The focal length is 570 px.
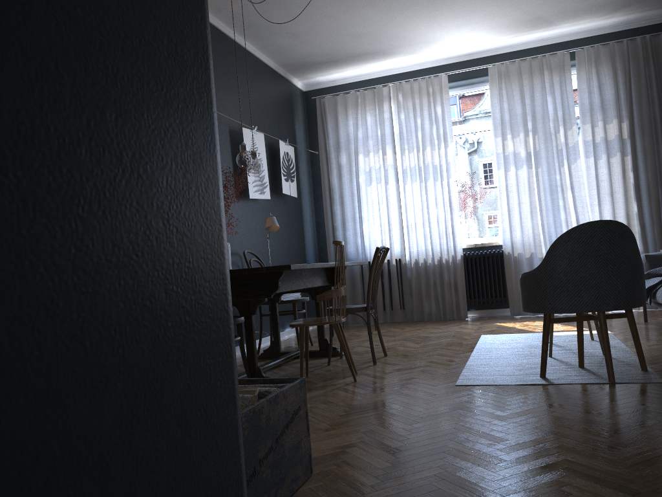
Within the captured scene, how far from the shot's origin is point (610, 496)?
5.10 feet

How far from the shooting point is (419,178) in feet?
21.5

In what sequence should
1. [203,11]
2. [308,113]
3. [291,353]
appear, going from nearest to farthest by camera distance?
[203,11] < [291,353] < [308,113]

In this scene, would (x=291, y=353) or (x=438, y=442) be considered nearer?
(x=438, y=442)

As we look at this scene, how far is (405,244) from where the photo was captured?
21.8ft

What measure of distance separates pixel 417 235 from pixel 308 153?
5.77 ft

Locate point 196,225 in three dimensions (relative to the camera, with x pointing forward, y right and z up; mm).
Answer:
(1219, -285, 68)

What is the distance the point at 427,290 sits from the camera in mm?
6578

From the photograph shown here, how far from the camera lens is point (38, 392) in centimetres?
79

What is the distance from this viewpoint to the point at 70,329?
2.82 feet

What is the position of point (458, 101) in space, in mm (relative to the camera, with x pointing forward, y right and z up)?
(6825, 1520, 1853)

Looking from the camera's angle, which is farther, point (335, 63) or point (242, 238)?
point (335, 63)

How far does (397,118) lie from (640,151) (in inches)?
102

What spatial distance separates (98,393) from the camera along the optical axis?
90 cm

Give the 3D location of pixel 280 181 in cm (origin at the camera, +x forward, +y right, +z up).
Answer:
(626, -55, 83)

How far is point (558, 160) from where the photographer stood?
6.09 m

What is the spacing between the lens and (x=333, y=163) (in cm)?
697

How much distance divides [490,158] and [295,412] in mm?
5536

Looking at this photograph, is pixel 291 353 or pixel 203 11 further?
pixel 291 353

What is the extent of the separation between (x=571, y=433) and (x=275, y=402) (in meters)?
1.16

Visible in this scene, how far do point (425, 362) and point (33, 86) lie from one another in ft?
11.1

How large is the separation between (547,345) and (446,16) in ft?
12.0

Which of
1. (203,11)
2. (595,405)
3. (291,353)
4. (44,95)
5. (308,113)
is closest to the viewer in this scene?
(44,95)
